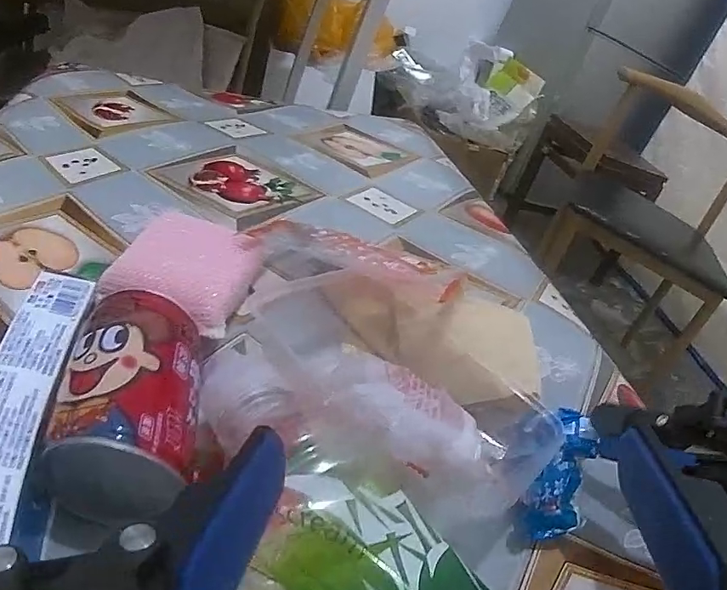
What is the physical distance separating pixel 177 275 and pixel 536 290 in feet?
1.054

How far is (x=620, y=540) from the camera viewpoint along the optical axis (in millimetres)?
256

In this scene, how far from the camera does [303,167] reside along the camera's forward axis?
0.541 m

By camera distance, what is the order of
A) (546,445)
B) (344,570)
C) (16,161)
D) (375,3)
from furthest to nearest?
(375,3)
(16,161)
(546,445)
(344,570)

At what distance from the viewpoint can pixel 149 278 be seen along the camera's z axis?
284 mm

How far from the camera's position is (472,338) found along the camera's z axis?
0.316 m

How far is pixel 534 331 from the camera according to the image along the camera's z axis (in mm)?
408

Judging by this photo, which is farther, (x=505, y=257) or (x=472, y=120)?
(x=472, y=120)

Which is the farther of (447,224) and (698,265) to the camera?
(698,265)

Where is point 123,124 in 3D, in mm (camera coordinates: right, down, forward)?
(-266, -180, 504)

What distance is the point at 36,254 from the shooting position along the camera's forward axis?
30.9 cm

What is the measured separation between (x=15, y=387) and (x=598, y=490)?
32.0 cm

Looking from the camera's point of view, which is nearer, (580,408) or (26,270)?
(26,270)

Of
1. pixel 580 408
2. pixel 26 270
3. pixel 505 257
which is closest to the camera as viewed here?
pixel 26 270

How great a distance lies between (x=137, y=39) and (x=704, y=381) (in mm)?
1874

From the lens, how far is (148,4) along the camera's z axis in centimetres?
132.3

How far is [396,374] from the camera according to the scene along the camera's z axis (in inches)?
8.45

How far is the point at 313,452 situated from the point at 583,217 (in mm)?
913

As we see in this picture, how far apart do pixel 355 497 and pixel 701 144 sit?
6.123ft

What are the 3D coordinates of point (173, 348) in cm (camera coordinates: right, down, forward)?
(-8.2, 2.2, 21.2)

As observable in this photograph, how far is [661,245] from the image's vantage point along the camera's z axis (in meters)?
0.937

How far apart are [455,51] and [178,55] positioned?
1.361 meters

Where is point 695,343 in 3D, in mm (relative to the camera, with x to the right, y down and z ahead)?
(1073, 158, 1449)
